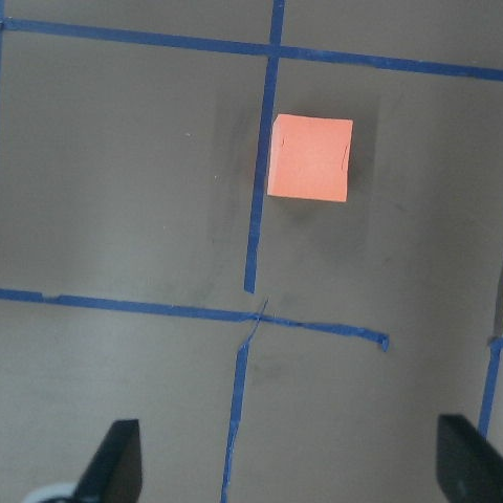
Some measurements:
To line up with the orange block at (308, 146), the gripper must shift right.
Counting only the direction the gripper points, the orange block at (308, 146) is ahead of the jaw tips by 233 millimeters.
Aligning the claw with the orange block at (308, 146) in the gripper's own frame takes 33 millimeters right and 115 millimeters up.
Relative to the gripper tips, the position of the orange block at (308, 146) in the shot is higher.
